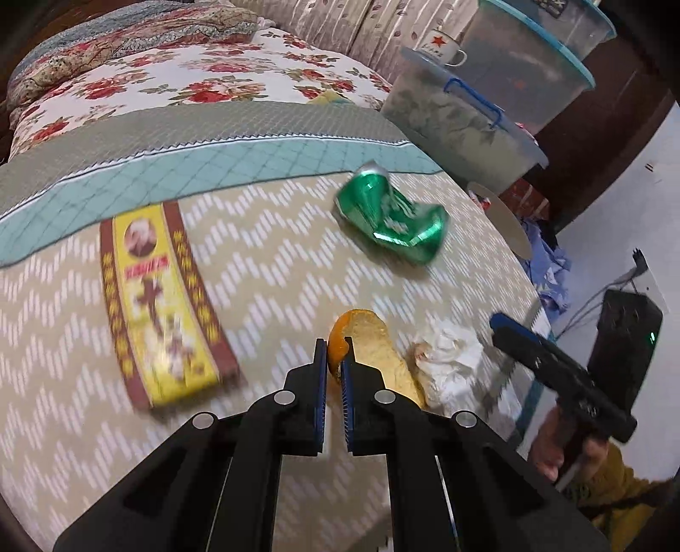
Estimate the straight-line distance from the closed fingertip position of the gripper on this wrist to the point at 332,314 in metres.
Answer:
0.054

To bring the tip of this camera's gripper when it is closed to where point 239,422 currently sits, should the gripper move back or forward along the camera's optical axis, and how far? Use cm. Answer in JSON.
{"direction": "back", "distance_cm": 5.8}

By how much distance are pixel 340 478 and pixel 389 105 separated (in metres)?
0.775

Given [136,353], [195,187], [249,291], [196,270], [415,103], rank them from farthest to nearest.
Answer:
1. [415,103]
2. [195,187]
3. [249,291]
4. [196,270]
5. [136,353]

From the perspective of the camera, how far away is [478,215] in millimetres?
387

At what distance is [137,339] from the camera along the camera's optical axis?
0.322 feet

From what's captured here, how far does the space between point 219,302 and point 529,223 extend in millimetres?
1190

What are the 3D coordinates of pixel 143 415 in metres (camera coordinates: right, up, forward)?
(-0.102, -0.070, 0.100)

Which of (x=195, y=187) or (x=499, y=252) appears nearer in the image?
(x=195, y=187)

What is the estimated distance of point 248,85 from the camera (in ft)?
1.686

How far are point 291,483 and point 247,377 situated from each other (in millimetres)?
68

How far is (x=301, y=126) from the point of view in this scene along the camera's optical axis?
329mm

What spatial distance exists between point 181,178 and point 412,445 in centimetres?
25.0

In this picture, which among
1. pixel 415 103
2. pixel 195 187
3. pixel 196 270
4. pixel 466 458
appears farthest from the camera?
pixel 415 103

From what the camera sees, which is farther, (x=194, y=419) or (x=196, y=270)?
(x=196, y=270)

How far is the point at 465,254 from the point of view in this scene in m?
0.303

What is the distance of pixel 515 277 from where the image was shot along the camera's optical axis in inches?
13.57

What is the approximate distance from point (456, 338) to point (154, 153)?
32.5 cm

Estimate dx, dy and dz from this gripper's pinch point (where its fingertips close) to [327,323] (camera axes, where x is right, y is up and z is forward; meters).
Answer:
(-0.004, 0.009, 0.047)

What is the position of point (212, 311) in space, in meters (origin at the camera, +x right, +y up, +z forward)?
(-0.062, -0.013, 0.123)

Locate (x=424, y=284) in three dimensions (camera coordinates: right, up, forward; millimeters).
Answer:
(86, 1, 237)

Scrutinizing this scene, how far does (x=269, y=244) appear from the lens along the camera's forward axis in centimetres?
19.3

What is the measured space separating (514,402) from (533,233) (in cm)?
93.3

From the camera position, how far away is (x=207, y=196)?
0.635 feet

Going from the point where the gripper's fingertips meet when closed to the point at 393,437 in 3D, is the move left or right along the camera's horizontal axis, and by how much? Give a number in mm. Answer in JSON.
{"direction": "right", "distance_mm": 17}

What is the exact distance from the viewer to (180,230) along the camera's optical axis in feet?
0.456

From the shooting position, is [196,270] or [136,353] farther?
[196,270]
